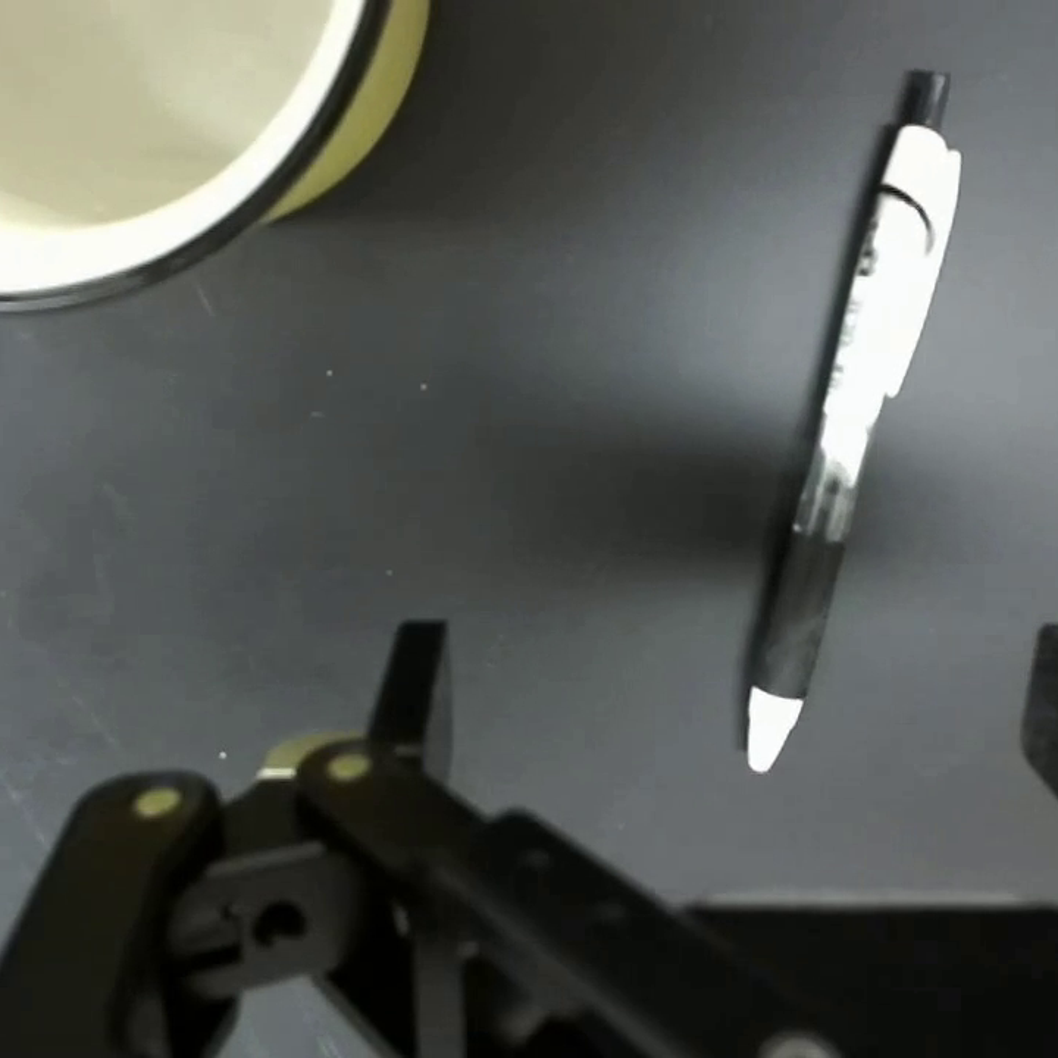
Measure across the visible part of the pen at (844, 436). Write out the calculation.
Real size ~ 14.1 cm
Endpoints: (747, 762), (947, 96)
Size in the image = sqrt((947 - 747)**2 + (762 - 96)**2) = 695 px
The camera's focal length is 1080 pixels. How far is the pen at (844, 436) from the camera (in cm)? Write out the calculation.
Distance = focal length * real size / size in the image = 1080 * 14.1 / 695 = 21.9 cm
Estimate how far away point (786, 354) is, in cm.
21.5
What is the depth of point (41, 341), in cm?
21.0
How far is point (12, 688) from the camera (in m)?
0.23
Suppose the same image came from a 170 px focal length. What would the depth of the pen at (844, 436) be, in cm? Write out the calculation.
Distance = focal length * real size / size in the image = 170 * 14.1 / 695 = 3.4 cm
